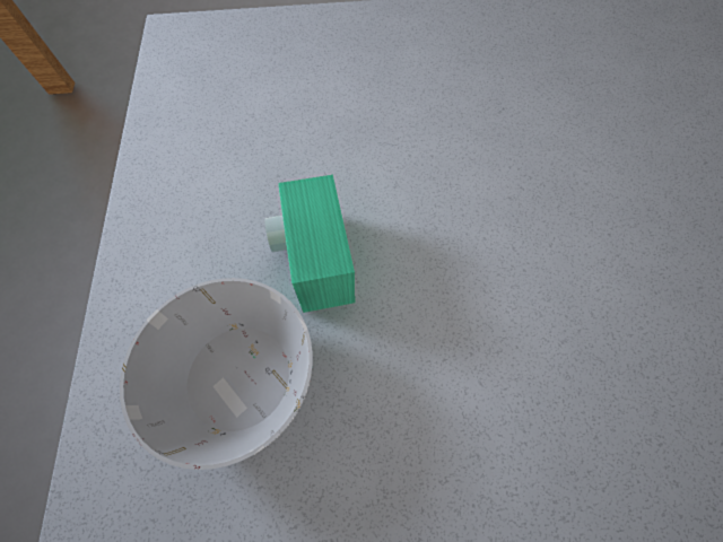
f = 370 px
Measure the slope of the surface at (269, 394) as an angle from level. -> 0 deg.
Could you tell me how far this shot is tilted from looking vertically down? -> 26 deg.
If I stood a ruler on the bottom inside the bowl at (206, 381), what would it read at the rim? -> 4 centimetres.
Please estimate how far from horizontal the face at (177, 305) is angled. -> 79 deg.
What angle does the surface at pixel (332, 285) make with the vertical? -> 0 deg.
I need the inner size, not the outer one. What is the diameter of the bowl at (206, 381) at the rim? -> 10 centimetres.
